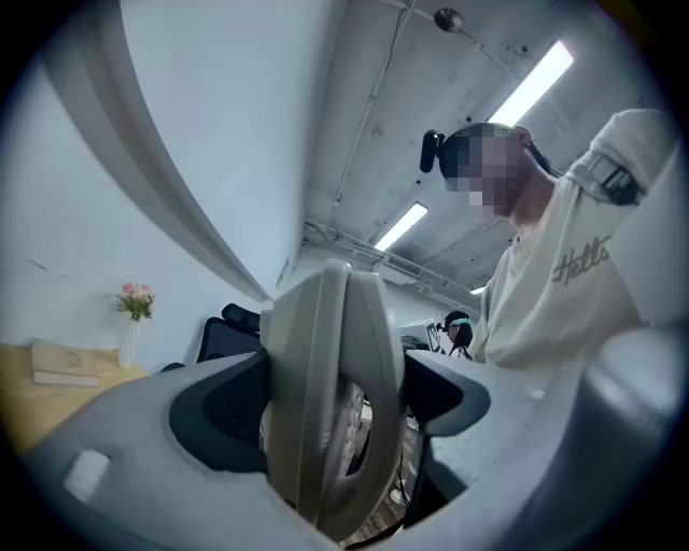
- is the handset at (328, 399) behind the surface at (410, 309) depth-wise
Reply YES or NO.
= NO
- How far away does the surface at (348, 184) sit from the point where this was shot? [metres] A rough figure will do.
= 2.38
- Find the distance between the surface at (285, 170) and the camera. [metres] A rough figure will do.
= 1.33
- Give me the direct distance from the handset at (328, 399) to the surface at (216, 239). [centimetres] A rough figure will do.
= 116
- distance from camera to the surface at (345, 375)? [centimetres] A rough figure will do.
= 9
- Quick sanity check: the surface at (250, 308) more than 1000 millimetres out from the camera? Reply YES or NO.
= YES
